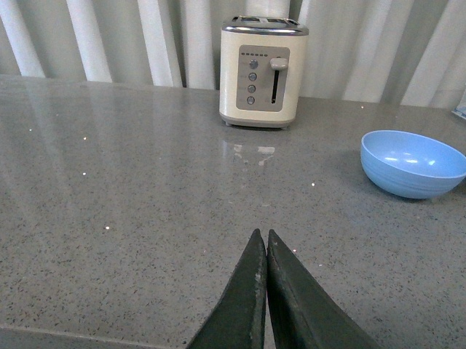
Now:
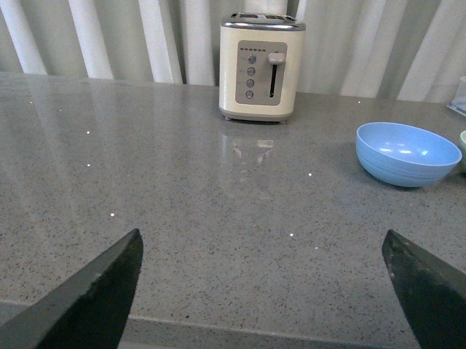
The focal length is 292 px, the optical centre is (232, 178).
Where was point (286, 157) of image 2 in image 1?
[288, 165]
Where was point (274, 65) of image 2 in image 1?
[277, 71]
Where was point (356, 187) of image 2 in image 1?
[361, 199]
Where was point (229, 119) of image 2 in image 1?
[230, 125]
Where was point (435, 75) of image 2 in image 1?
[439, 80]
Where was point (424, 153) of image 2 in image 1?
[431, 162]
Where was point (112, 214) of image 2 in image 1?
[107, 228]
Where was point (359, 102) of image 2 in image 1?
[362, 107]
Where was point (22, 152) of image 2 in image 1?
[16, 159]
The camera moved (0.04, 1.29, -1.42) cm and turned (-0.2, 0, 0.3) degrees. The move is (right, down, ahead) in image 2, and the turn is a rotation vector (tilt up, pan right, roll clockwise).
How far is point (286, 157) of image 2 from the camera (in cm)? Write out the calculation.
In image 1: (288, 165)
Lens distortion: small
Without the rotation = (288, 165) rotated by (0.2, 0, -0.3) degrees = (288, 164)
Disparity in y = 164 - 157 = 7 px, too small to triangulate
Estimated depth ~ 48.0 cm
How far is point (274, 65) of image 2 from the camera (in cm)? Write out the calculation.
In image 1: (277, 71)
Lens distortion: small
Without the rotation = (277, 71) rotated by (0.2, 0, -0.3) degrees = (276, 70)
Disparity in y = 70 - 65 = 5 px, too small to triangulate
Estimated depth ~ 51.7 cm
